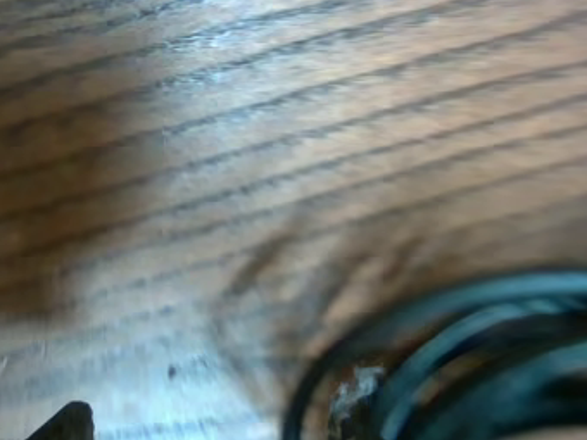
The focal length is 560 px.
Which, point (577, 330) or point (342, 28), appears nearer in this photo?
point (342, 28)

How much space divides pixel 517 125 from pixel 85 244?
9.6 centimetres

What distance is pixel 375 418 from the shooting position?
0.444 ft

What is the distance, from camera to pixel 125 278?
10.9 centimetres

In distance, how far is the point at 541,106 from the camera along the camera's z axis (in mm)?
132

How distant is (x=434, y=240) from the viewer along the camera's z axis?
132 mm

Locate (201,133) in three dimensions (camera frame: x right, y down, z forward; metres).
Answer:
(-0.018, -0.017, 0.107)

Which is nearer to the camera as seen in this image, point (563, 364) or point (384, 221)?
point (384, 221)

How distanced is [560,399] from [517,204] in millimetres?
56

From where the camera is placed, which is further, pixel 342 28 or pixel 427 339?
pixel 427 339

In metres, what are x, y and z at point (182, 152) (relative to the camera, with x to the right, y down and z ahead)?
(-0.022, -0.013, 0.107)

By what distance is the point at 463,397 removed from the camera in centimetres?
14.0

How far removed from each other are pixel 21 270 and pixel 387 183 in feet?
0.253

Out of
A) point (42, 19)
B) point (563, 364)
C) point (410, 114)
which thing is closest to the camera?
point (42, 19)

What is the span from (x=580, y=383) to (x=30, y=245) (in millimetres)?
141

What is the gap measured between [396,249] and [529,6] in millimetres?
58

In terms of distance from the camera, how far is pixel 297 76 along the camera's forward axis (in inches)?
4.39

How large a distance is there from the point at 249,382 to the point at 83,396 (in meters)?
0.036

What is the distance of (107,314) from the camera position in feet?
0.359

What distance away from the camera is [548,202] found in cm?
14.0

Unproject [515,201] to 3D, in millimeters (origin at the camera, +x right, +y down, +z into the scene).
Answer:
(50, -4, 136)

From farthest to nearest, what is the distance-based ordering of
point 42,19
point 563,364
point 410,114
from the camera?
point 563,364, point 410,114, point 42,19

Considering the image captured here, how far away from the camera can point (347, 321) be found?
0.129 metres
